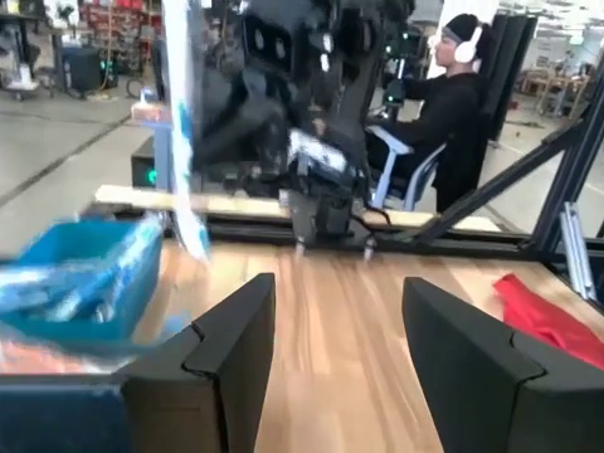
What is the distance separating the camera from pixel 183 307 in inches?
18.62

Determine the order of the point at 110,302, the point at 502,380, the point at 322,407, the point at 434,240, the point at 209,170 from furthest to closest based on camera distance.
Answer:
the point at 434,240 → the point at 110,302 → the point at 322,407 → the point at 209,170 → the point at 502,380

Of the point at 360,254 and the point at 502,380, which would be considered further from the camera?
the point at 360,254

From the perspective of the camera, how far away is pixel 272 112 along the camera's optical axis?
11.61 inches

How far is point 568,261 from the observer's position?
2.075ft

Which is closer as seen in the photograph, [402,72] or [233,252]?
[233,252]

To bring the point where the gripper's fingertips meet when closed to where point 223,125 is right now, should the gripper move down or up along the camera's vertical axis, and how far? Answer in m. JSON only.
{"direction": "up", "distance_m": 0.091}

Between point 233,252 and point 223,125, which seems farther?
point 233,252

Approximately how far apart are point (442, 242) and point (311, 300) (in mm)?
275

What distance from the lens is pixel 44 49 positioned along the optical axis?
4900mm

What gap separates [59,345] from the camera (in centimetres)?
31.9

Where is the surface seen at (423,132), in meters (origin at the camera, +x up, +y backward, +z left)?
(0.390, -1.695, -0.505)

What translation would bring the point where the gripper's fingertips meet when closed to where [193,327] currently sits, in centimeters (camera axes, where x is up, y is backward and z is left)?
(0.1, 3.3, 3.1)

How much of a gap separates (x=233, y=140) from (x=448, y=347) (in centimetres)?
23.9

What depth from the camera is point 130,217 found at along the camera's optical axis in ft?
2.077

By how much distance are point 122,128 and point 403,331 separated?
442.1 cm

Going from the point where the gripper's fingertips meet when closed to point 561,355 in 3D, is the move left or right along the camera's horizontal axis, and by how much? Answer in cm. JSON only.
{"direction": "right", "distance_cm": 3.1}

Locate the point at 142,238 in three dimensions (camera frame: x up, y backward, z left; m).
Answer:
(-0.013, -0.454, 0.177)

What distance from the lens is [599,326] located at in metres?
0.530

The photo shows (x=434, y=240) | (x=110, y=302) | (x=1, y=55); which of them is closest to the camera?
(x=110, y=302)

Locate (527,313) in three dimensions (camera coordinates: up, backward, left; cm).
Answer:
(-11.2, -51.7, -29.0)

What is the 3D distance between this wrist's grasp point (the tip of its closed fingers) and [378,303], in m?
0.430

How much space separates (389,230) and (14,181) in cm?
301.0

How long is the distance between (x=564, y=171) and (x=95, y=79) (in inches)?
223.70

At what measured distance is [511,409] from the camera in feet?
0.199

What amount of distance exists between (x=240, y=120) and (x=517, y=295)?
17.88 inches

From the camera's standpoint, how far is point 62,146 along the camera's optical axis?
3.555m
